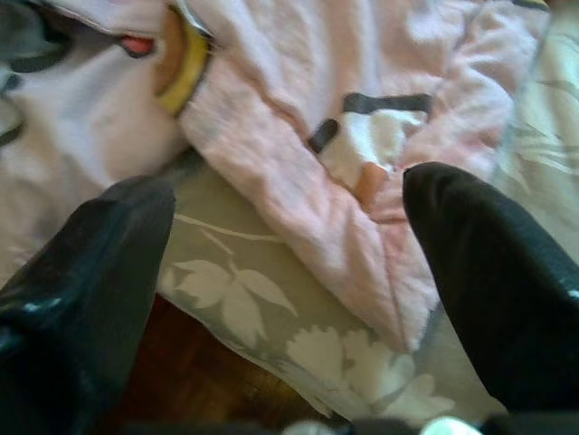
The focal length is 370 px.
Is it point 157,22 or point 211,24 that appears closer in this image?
point 211,24

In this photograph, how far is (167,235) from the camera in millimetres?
97

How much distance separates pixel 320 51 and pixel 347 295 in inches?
4.94

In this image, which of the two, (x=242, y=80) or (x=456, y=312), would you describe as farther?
(x=242, y=80)

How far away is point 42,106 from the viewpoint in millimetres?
211

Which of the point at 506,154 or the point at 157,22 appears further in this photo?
the point at 157,22

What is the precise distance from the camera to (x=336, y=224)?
169mm

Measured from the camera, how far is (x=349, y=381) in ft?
0.624

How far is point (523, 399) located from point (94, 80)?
0.810 ft

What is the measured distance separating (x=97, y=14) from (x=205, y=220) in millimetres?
142

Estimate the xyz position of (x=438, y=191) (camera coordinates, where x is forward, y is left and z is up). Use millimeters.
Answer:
(85, -36, 6)

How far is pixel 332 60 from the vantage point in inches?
7.45

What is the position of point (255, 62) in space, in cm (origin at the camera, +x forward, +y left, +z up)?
(18.3, 1.5, 7.8)

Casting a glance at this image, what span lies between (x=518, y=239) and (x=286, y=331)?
0.160 metres

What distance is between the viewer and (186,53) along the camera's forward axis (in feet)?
0.620

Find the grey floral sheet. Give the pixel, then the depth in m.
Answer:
[236,291], 0.215 m

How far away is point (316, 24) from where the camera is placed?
0.620 feet

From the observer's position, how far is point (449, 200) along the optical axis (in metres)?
0.080
